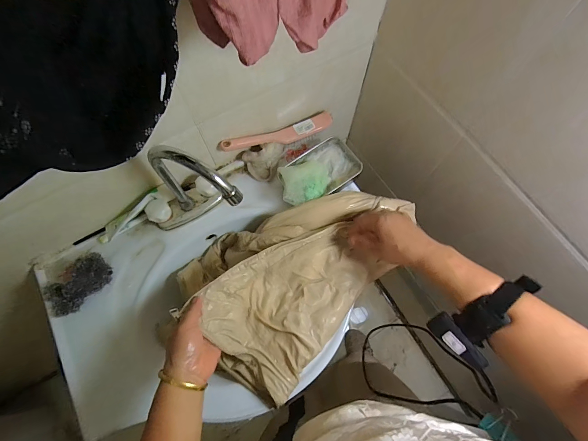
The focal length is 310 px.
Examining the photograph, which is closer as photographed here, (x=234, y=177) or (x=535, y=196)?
(x=535, y=196)

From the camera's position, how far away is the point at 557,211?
0.42m

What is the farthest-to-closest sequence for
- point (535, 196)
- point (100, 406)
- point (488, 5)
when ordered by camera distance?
point (100, 406)
point (535, 196)
point (488, 5)

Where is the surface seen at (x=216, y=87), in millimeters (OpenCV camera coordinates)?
(-119, -205, 472)

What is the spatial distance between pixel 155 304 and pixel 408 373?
100.2 cm

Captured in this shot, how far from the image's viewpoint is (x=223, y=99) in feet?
1.63

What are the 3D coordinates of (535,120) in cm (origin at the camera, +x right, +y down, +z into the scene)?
(29.7, -12.3, 37.7)

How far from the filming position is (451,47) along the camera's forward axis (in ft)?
1.42

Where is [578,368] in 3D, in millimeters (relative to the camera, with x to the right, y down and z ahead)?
(258, 134, 278)

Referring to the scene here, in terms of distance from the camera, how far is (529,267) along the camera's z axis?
507mm

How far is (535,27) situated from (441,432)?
41.0cm

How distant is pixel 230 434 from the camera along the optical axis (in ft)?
3.54

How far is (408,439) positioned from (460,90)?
0.45 meters

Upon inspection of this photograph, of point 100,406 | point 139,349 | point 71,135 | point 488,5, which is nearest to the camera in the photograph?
point 71,135

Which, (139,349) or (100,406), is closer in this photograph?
(100,406)

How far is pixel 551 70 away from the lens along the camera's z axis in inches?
13.31

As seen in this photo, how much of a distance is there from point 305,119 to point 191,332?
45.5 centimetres

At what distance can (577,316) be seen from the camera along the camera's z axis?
1.554 ft

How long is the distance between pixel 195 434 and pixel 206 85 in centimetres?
45.7

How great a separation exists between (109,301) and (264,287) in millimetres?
288

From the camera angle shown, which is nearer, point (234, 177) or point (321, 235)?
point (321, 235)

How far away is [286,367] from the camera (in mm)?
480

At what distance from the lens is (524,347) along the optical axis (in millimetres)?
314
